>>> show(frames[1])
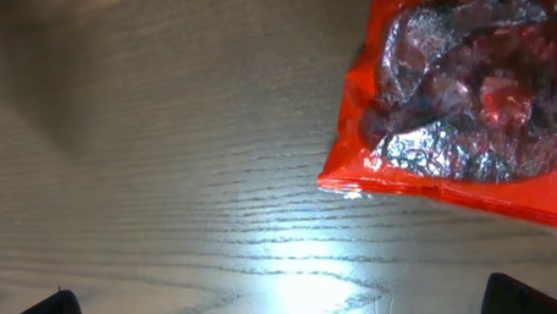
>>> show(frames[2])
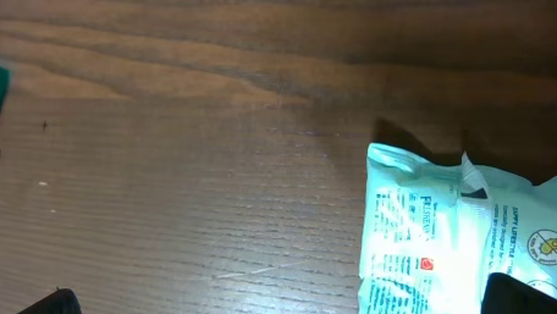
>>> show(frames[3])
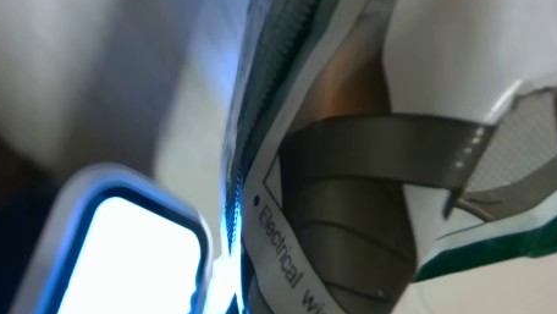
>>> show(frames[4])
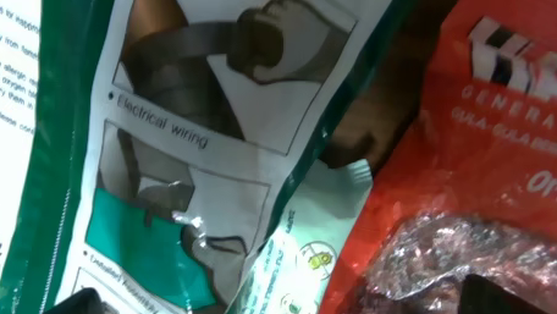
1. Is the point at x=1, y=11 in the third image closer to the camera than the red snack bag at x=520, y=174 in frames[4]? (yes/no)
no
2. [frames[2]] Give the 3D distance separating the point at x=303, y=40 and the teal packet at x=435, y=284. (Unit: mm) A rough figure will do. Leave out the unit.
127
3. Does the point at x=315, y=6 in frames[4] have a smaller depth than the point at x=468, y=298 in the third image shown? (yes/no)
yes
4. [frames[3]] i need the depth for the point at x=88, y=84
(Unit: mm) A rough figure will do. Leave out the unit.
177
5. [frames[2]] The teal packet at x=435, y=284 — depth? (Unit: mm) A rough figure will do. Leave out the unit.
161
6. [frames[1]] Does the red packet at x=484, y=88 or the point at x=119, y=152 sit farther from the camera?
point at x=119, y=152
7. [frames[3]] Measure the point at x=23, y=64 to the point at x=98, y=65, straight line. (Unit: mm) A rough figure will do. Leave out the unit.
32
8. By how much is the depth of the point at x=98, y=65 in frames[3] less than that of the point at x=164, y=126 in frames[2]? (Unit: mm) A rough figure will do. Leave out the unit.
45
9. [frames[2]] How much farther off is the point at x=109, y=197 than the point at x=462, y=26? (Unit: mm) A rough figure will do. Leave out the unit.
42
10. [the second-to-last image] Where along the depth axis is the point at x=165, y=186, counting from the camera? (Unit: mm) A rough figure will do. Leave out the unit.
212
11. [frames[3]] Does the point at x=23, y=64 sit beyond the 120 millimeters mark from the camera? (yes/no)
yes
